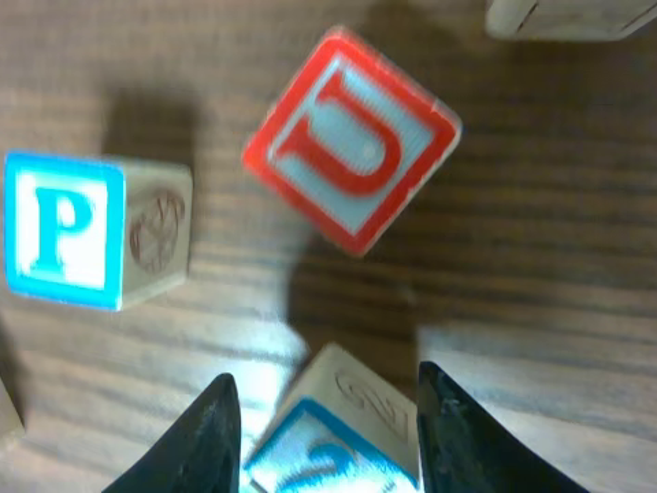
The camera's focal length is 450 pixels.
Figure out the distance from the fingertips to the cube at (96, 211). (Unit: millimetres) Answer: Distance is 62 millimetres.
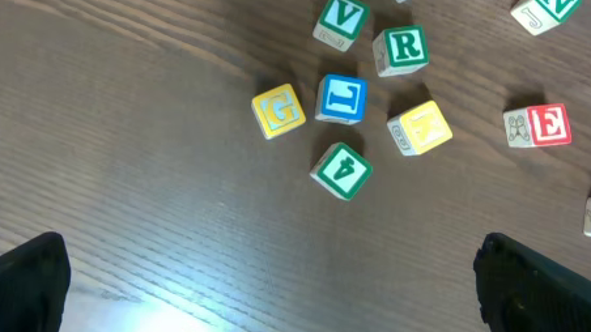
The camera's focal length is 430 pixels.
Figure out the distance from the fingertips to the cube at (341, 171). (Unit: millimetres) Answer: Distance is 207 millimetres.
